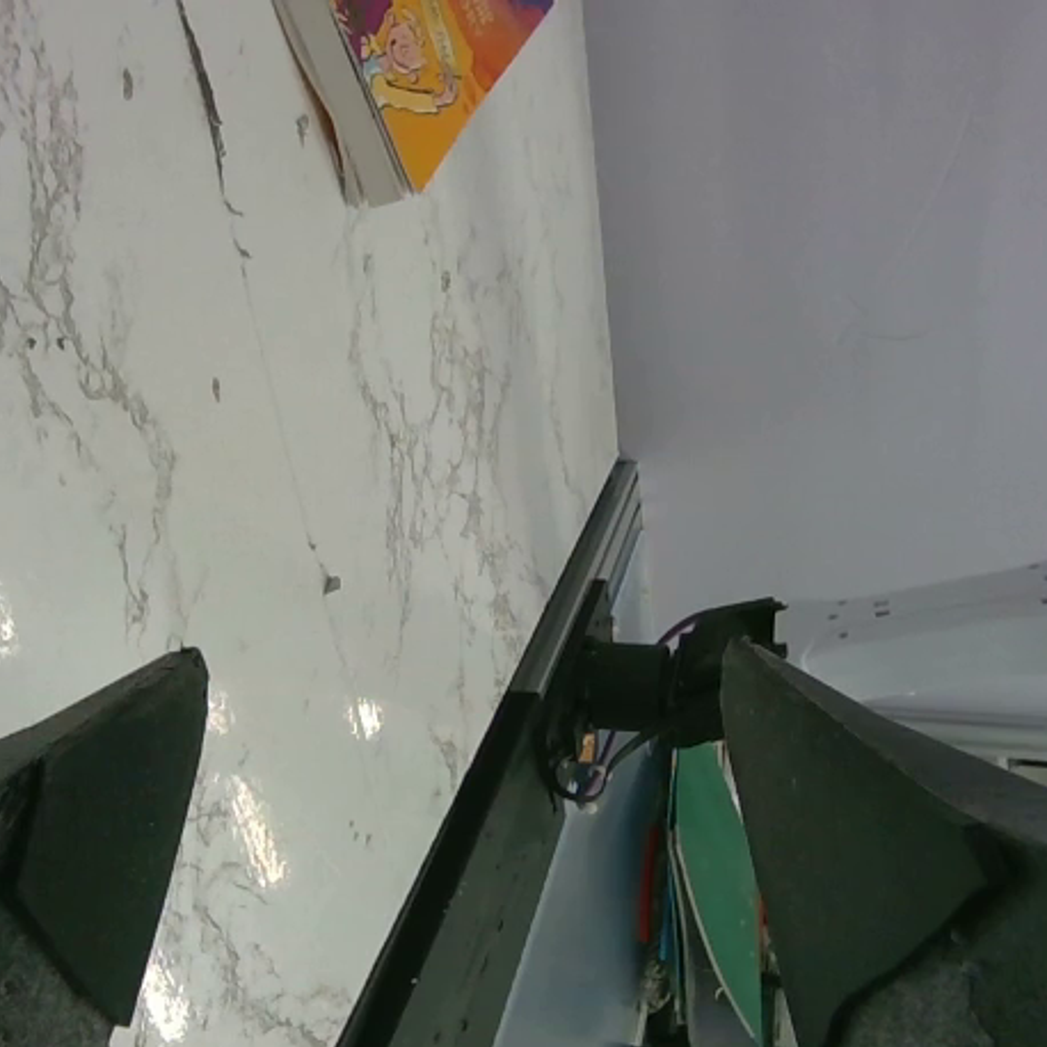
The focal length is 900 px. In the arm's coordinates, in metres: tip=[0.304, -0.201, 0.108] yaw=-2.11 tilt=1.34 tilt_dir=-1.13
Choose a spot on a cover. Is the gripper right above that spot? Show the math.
Cover: at (428, 56)
Going straight down, the gripper lands at: (10, 654)
Error right in the image ≈ 0.148 m
Error up in the image ≈ 0.213 m
Image right, in the arm's axes = (cos(yaw), sin(yaw)) = (cos(-2.11), sin(-2.11)) = (-0.513, -0.858)
Image up, in the arm's axes = (-sin(yaw), cos(yaw)) = (0.858, -0.513)
Move = error right × image right + error up × image up = 0.148 × (-0.513, -0.858) + 0.213 × (0.858, -0.513) = (0.107, -0.236) m
Target = tip + move = (0.304, -0.201) + (0.107, -0.236) = (0.411, -0.437) m
Length of the move = √(0.107² + (-0.236)²) = 0.259 m
Lined up (within 0.02 m)? 0.259 ≥ 0.02, so no
